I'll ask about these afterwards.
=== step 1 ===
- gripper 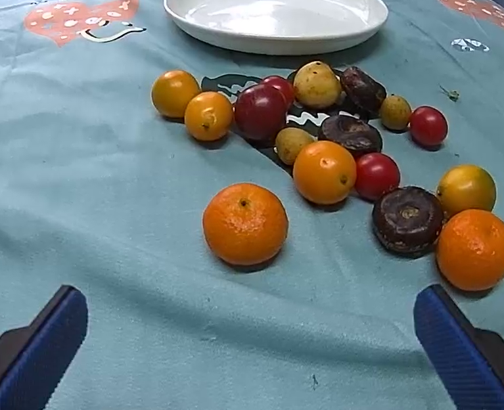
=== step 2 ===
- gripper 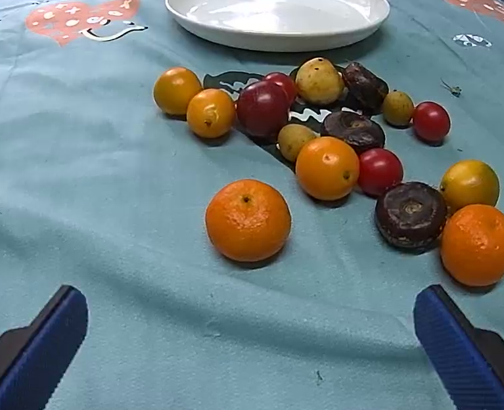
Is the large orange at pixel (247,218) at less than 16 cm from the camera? nope
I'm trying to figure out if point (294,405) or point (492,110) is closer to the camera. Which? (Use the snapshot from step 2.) point (294,405)
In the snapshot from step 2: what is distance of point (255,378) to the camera 16.5 cm
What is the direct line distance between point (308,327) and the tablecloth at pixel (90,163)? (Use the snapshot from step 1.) 18.7 cm
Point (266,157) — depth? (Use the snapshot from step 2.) 27.5 cm
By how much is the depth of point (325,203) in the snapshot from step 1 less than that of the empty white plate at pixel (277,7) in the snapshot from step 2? 21.8 cm
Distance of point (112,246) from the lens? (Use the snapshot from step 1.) 20.9 cm
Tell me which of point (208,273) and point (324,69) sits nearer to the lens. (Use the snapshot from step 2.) point (208,273)
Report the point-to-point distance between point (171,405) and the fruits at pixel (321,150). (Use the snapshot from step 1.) 15.9 cm
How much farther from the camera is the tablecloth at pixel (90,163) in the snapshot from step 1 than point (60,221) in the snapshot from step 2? 4.8 cm
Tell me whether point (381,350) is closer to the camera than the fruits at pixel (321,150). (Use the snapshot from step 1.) yep
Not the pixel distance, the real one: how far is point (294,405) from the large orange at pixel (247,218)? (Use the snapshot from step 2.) 9.2 cm
